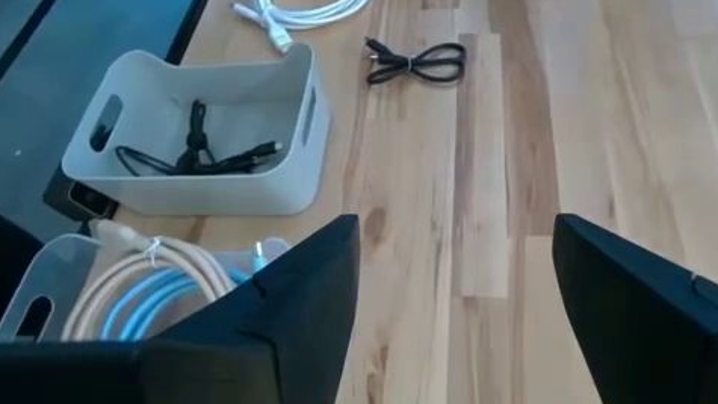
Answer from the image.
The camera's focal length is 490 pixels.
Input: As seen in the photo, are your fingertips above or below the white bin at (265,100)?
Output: below
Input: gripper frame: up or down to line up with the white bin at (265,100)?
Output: down
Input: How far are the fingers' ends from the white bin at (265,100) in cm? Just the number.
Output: 42.3
